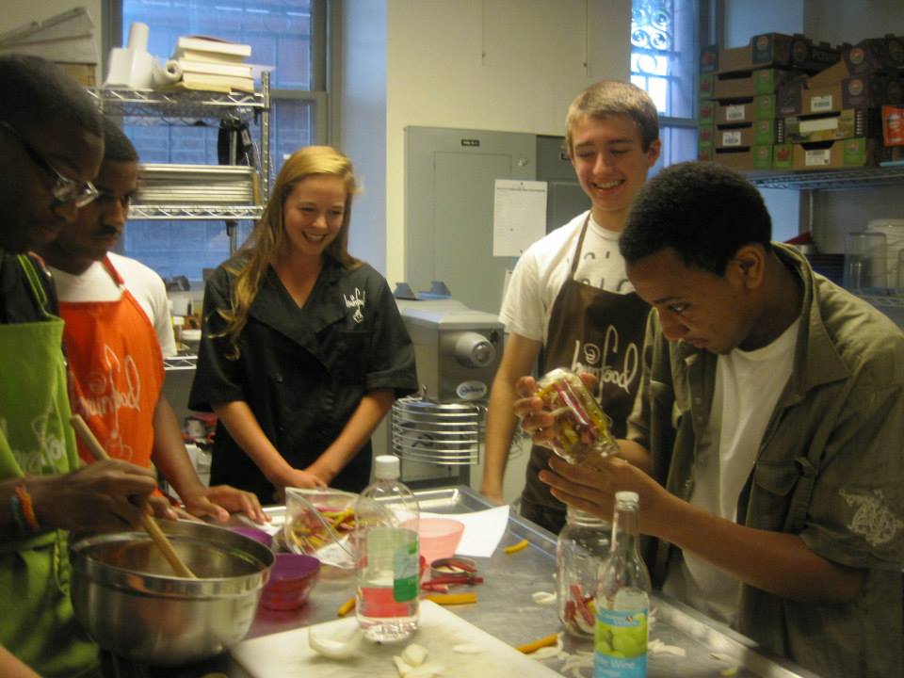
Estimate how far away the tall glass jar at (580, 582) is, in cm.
129.2
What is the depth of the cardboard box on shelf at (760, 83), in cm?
401.6
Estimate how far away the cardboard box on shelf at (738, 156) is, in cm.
408.2
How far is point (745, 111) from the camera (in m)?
4.06
